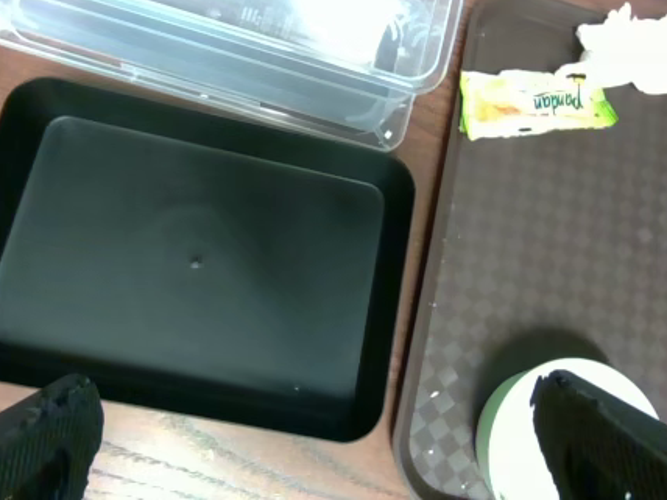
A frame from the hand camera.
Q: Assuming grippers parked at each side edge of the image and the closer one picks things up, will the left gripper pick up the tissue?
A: no
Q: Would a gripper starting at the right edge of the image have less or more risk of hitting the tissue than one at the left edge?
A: more
